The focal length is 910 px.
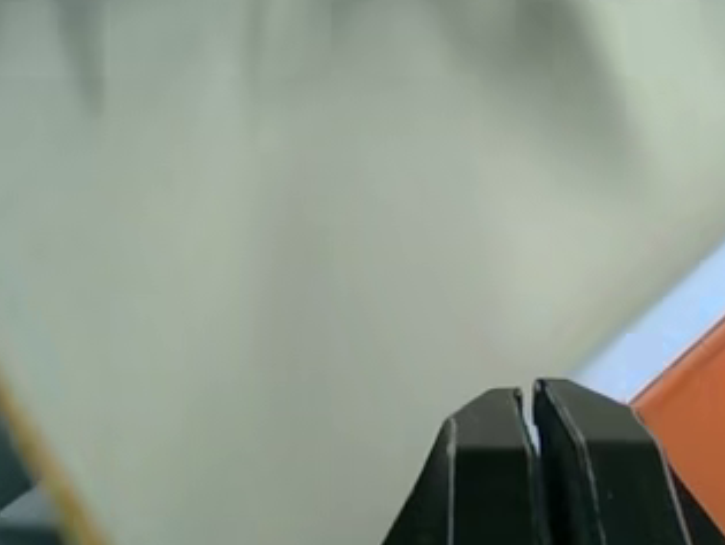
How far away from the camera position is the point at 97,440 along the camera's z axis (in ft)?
0.606

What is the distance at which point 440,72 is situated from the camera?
0.642 ft

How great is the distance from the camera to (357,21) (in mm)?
211

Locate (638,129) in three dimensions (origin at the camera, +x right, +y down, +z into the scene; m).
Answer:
(0.053, -0.027, 0.171)

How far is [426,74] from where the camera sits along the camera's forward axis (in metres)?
0.197

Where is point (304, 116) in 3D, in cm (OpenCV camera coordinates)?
(-1.2, -3.4, 20.5)

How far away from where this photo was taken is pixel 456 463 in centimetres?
7.4

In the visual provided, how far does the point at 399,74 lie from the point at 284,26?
3.6 cm

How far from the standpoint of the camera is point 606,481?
0.229 feet

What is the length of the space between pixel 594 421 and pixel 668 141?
0.337 ft

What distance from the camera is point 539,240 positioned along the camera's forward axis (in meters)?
0.167

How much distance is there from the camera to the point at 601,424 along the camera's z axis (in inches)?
3.06

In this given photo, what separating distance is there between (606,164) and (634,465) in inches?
4.22

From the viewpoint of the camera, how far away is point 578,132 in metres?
0.176

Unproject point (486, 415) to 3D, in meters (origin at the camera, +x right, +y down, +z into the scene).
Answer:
(0.012, 0.013, 0.083)
